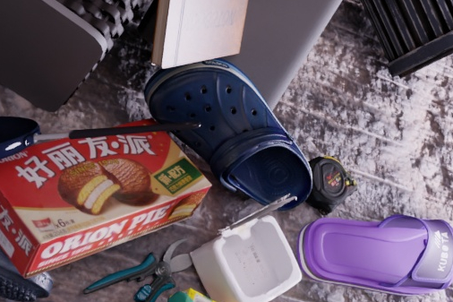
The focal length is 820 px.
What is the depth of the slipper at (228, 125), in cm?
95.7
